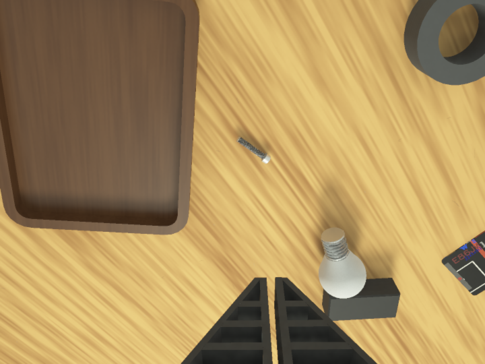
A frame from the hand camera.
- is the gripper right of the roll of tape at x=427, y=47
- no
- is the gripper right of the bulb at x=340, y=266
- no
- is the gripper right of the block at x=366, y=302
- no
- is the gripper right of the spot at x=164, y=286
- yes
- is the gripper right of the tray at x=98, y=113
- yes
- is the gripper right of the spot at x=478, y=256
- no
